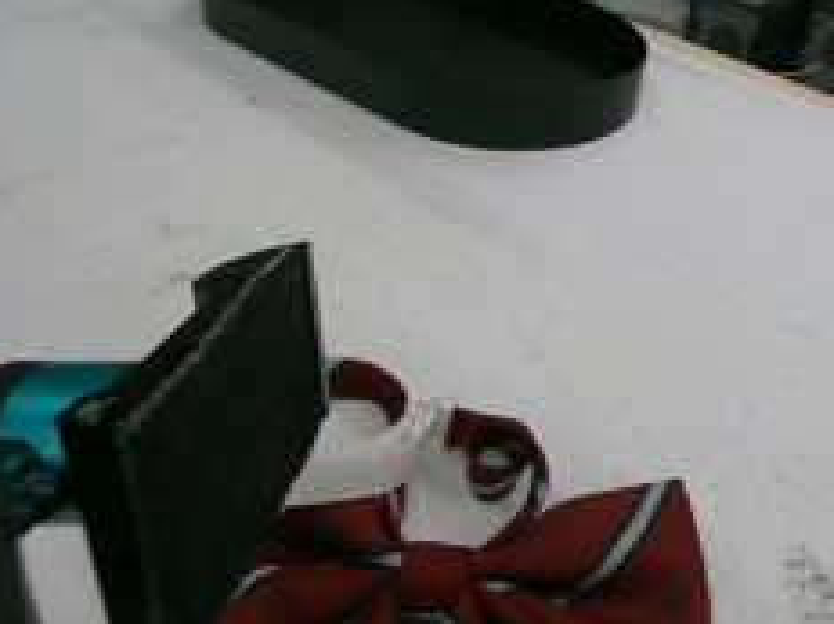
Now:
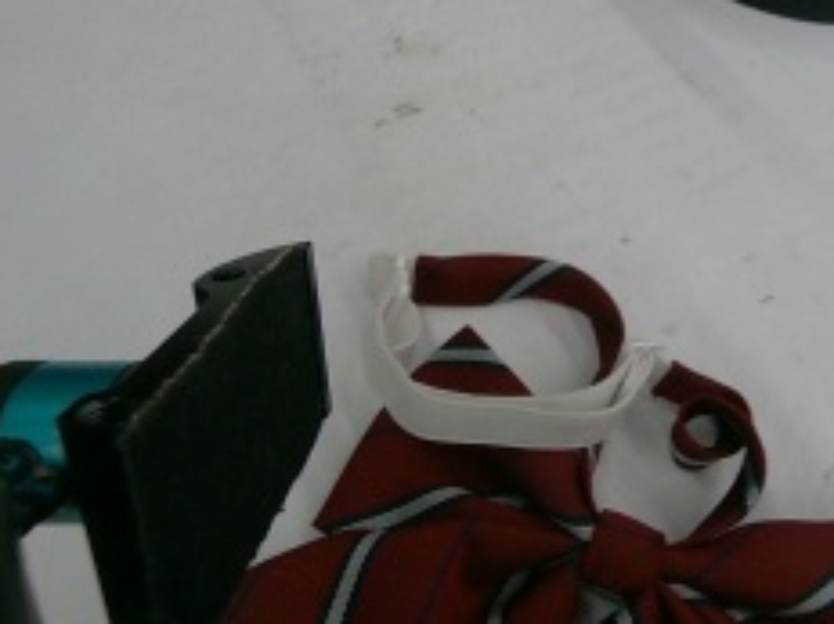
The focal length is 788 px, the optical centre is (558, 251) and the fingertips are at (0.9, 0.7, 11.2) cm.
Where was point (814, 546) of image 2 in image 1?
[599, 513]
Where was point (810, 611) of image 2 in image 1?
[610, 570]
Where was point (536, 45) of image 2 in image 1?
[297, 207]
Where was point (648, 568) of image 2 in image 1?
[458, 574]
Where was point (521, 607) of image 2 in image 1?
out of view
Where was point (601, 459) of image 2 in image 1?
[408, 514]
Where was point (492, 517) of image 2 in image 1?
[305, 576]
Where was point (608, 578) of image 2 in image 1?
[425, 598]
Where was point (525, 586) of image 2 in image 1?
out of view
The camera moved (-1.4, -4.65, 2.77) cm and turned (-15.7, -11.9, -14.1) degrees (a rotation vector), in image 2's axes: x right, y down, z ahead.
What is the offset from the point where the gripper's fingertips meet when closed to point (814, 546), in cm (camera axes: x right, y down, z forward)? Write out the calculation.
In image 1: (599, 513)
Lens distortion: small
Without the rotation = (599, 513) rotated by (15.7, 11.9, 14.1) degrees = (722, 315)
Parallax in y = 315 - 546 = -231 px
Pixels from centre = 315 - 251 = 64 px
Depth = (focal length * move down - pixels from centre * move ahead) / parallax = (788 * (-4.65) - 64 * 2.77) / (-231) = (-3664.2 - 177.28) / (-231) = -3841.48 / (-231) = 16.6 cm
Right of the camera = (x - centre x) * depth / focal length = (814 - 558) * 16.6 / 788 = 5.4 cm
Down from the camera = (y - centre y) * depth / focal length = (546 - 251) * 16.6 / 788 = 6.2 cm
Offset = (right, down, depth) - fingertips = (5.4, 6.2, 16.6) - (0.9, 0.7, 11.2) = (4.5, 5.5, 5.4) cm
Between the fingers? no
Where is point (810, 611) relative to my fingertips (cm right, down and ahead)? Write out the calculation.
In image 1: (610, 570)
Lens distortion: small
Without the rotation = (610, 570) rotated by (15.7, 11.9, 14.1) degrees = (717, 367)
Parallax in y = 367 - 611 = -244 px
Pixels from centre = 367 - 251 = 116 px
Depth = (focal length * move down - pixels from centre * move ahead) / parallax = (788 * (-4.65) - 116 * 2.77) / (-244) = (-3664.2 - 321.32) / (-244) = -3985.52 / (-244) = 16.3 cm
Right of the camera = (x - centre x) * depth / focal length = (810 - 558) * 16.3 / 788 = 5.2 cm
Down from the camera = (y - centre y) * depth / focal length = (611 - 251) * 16.3 / 788 = 7.4 cm
Offset = (right, down, depth) - fingertips = (5.2, 7.4, 16.3) - (0.9, 0.7, 11.2) = (4.3, 6.7, 5.1) cm
Between the fingers? no
